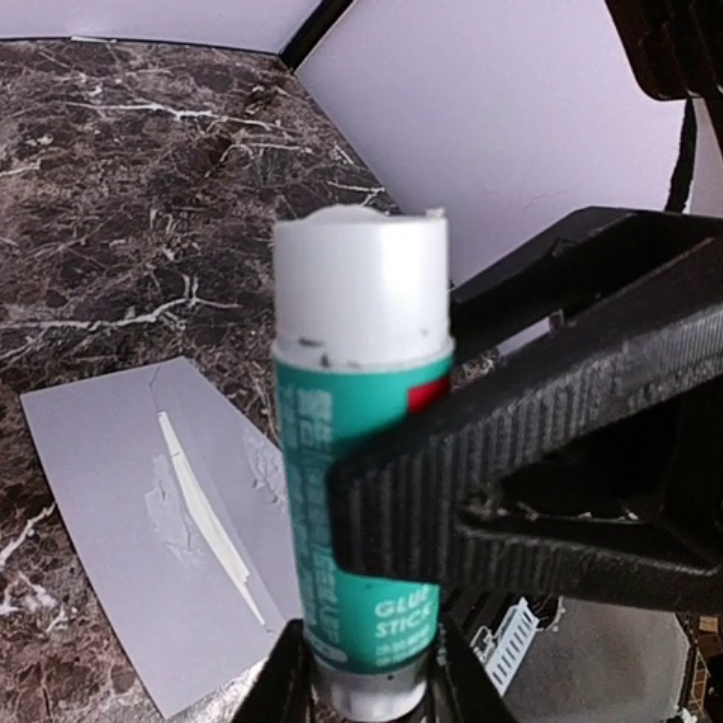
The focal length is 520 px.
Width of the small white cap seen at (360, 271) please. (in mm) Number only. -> 21
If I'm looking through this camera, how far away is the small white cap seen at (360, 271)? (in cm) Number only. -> 5.7
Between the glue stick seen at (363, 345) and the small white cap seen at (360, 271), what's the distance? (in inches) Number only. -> 0.3
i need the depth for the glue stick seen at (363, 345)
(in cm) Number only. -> 5.8
